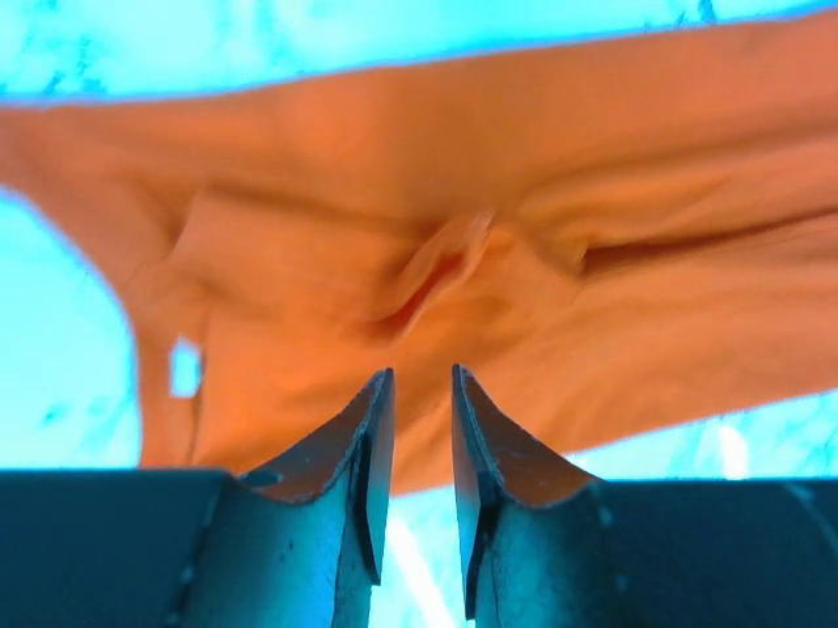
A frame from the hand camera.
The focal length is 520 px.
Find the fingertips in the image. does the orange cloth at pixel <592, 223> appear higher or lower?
Higher.
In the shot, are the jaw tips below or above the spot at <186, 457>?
Above.
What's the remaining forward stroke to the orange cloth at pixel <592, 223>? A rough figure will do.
About 11 cm.
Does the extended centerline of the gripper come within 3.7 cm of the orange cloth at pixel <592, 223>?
No.
